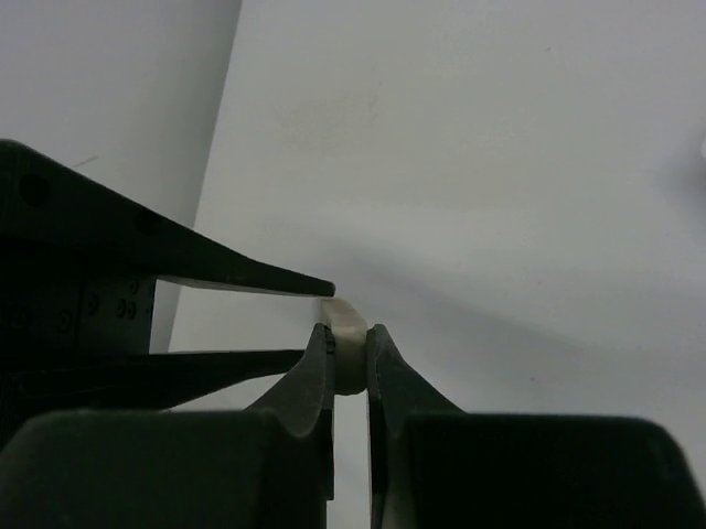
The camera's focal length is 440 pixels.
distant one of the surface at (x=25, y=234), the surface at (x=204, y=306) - The surface at (x=204, y=306)
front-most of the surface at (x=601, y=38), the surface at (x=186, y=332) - The surface at (x=601, y=38)
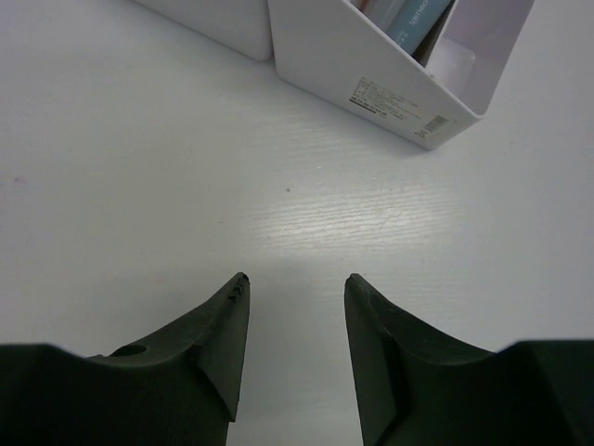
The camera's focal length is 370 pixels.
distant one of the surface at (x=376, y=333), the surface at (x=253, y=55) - The surface at (x=253, y=55)
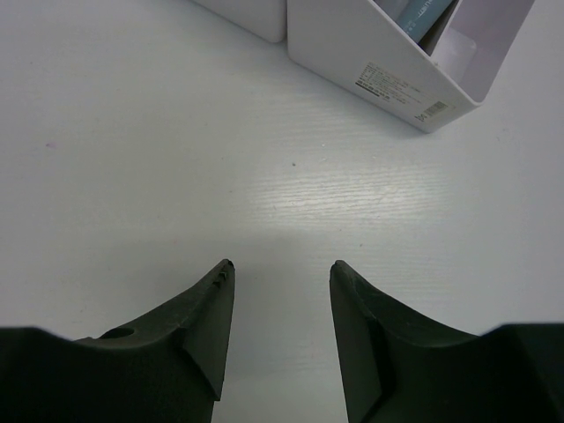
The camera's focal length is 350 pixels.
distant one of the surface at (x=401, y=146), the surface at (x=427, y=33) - The surface at (x=401, y=146)
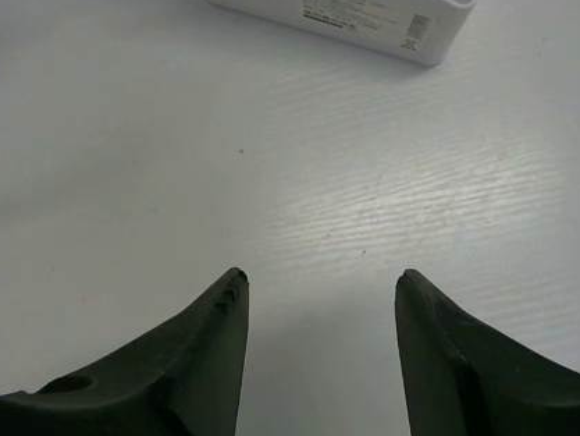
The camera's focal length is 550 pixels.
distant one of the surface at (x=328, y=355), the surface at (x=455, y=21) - The surface at (x=328, y=355)
